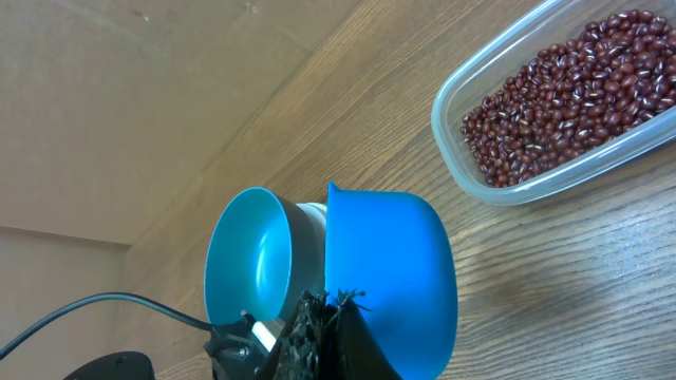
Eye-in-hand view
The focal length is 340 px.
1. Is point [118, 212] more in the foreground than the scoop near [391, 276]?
no
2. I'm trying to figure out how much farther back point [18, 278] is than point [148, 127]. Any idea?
184 millimetres
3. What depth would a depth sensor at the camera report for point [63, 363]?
821 millimetres
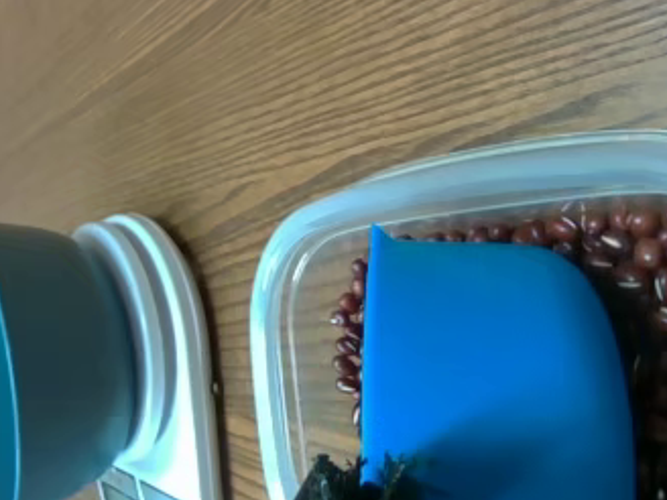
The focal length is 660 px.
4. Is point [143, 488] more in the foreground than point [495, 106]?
no
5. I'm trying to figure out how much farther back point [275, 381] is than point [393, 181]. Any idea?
49 millimetres
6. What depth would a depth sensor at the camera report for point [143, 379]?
350 millimetres
